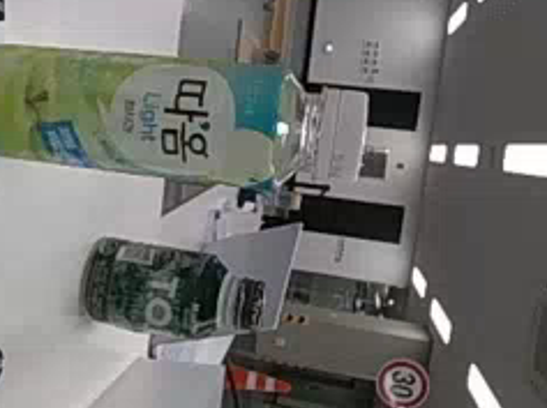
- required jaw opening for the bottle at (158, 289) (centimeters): 6
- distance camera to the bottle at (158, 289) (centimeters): 35
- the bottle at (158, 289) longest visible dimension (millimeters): 131
